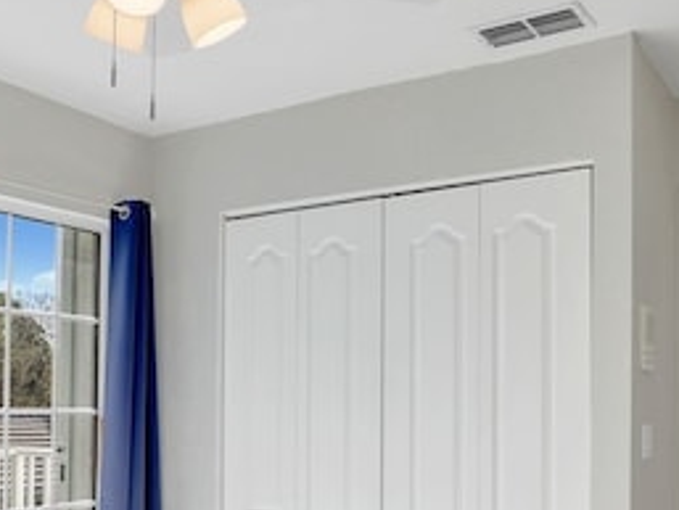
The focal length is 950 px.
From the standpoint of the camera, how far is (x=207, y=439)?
160 inches

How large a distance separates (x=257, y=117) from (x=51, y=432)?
160 centimetres

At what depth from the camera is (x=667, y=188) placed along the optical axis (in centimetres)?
381

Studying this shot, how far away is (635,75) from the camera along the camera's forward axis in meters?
3.39

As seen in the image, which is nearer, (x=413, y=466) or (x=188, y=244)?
(x=413, y=466)

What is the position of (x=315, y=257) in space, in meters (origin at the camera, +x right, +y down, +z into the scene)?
(-0.10, 0.02, 3.93)

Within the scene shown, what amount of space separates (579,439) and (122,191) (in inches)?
87.3

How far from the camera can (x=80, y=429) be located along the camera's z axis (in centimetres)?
402

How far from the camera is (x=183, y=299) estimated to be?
13.8 ft

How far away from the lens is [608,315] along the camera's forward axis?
3.29 m

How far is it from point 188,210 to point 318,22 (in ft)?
4.43

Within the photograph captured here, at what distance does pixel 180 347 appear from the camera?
13.8 ft

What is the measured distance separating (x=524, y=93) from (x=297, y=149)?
970 mm

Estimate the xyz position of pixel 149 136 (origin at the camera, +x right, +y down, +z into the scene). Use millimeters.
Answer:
(-881, -535, 4404)

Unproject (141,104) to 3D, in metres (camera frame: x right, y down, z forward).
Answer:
(-0.83, -0.62, 4.01)

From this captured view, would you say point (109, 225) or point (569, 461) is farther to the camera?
point (109, 225)

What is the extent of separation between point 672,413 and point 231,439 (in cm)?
179

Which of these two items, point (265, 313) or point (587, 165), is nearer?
point (587, 165)

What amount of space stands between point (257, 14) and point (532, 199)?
1.16 m

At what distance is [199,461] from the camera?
4083 millimetres

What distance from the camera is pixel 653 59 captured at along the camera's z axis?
11.7 feet
